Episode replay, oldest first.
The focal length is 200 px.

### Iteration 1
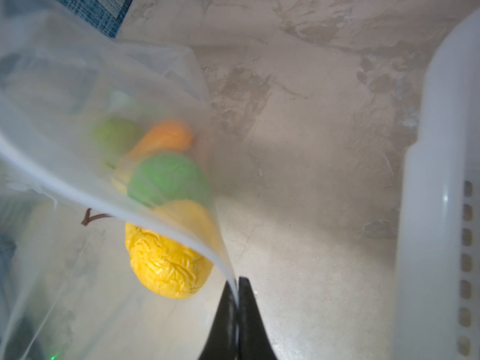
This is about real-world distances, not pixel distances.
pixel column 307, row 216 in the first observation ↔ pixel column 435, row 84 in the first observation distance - 13.0 cm

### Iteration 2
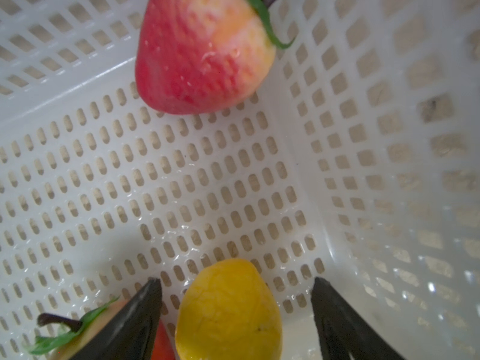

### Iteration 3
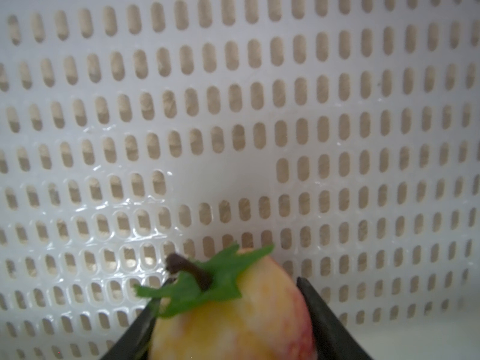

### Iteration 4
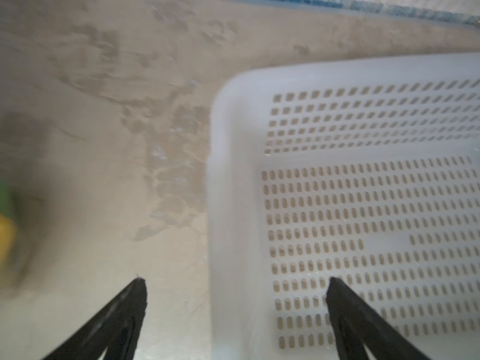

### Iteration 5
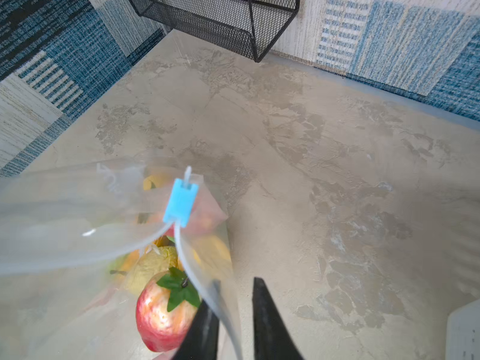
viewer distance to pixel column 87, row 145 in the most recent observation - 41.4 cm
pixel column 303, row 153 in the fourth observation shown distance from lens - 23.4 cm
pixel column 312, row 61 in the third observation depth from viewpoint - 8.7 cm
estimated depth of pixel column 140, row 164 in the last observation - 36.9 cm
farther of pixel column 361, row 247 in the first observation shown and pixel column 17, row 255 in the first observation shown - pixel column 17, row 255 in the first observation shown
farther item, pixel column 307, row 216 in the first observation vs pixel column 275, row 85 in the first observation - pixel column 275, row 85 in the first observation
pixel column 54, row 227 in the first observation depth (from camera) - 38.3 cm
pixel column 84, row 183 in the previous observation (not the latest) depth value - 23.7 cm
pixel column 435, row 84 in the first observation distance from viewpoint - 8.2 cm
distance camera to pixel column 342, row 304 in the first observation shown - 16.6 cm
